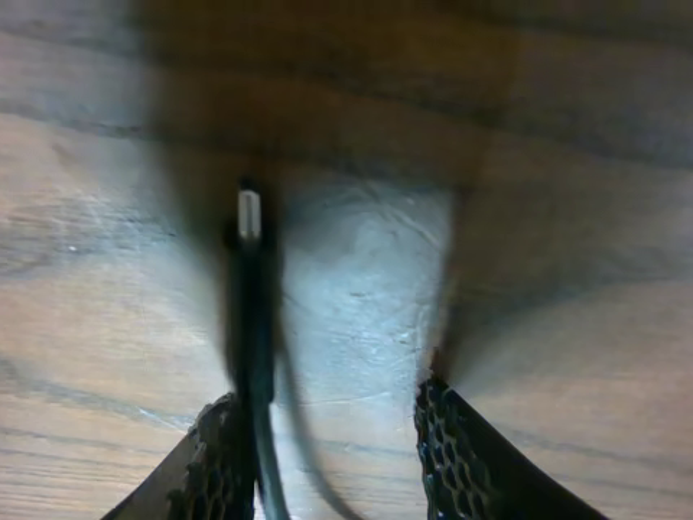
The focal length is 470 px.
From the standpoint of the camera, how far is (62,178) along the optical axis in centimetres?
6.3

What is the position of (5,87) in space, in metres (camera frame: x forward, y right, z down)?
(0.054, -0.042, -0.021)

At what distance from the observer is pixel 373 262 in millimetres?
73

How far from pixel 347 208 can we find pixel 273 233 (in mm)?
12

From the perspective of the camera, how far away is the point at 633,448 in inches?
4.33

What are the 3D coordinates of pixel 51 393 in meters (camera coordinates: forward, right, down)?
(0.098, -0.064, 0.029)

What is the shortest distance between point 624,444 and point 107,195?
4.62 inches

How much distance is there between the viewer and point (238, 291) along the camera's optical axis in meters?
0.077

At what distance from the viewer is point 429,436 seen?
0.073 m

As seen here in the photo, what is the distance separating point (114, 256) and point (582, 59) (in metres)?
0.070

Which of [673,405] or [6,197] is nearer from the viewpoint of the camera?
[6,197]

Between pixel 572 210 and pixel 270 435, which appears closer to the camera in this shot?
pixel 572 210

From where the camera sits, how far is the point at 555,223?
0.068 meters

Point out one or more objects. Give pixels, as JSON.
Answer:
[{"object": "charger cable", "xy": [251, 340]}]

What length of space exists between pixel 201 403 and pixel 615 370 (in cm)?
8.3

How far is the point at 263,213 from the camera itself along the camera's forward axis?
0.067 metres

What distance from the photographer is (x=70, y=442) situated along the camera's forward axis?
112mm

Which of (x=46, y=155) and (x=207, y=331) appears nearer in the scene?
(x=46, y=155)
